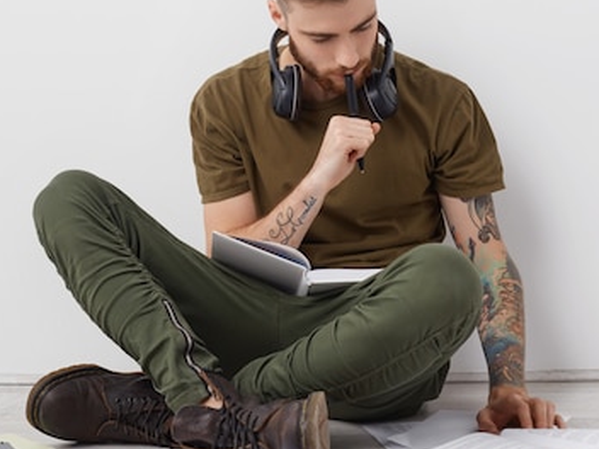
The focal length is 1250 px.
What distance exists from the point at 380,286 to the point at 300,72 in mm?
496

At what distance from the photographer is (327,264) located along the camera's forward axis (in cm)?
241

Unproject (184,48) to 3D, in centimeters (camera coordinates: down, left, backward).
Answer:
(-39, 25, -274)

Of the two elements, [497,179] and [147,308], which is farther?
[497,179]

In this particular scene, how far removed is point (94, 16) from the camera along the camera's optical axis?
2747 mm

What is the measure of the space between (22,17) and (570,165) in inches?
48.8

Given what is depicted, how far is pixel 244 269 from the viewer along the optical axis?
2.17 metres

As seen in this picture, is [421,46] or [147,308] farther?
[421,46]

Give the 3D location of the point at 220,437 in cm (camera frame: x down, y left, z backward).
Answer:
(32, 12, -186)

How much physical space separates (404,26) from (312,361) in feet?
3.28

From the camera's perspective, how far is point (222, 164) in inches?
95.5

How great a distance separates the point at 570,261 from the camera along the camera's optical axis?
8.94ft

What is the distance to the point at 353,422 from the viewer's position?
2.29 meters

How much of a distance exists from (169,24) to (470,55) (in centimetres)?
66

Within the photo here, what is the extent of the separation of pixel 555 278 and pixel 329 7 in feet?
2.92

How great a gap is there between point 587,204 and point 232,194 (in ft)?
2.65

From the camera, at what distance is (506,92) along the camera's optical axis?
2707 mm

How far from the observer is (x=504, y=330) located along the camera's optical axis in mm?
2243

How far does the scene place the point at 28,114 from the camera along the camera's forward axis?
109 inches

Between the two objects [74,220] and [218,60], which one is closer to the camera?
[74,220]

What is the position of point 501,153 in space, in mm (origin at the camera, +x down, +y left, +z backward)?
(-152, -434, -2721)
